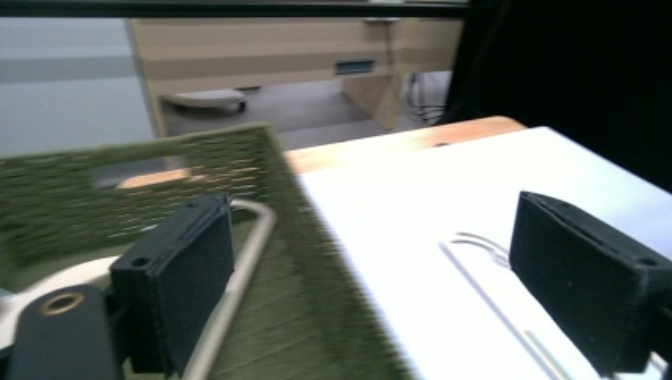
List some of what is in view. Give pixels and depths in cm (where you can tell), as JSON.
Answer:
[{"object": "basket wall", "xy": [317, 262], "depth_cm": 28.3}, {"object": "inner hanger", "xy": [244, 262]}]

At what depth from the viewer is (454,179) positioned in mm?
535

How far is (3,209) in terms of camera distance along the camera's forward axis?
1.003 ft

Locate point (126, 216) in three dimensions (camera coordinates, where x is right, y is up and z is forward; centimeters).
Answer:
(-22.0, -2.7, 35.7)

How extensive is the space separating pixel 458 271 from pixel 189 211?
362 mm

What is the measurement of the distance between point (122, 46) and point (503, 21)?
4.470 ft

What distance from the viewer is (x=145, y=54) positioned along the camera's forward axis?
1236 millimetres

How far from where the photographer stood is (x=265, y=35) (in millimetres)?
1388

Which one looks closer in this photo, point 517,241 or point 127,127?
point 517,241

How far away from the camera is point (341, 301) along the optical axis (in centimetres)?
24.6

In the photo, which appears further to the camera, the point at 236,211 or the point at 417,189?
the point at 417,189

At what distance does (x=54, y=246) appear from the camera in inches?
13.49

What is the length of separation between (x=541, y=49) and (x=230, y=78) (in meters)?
1.18

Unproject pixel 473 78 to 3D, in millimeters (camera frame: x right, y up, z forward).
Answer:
(562, 460, 1407)

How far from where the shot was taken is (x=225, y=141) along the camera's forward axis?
361 mm

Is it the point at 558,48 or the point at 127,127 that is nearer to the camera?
the point at 558,48

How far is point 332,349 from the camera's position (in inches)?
11.57

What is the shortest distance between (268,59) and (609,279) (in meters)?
1.53
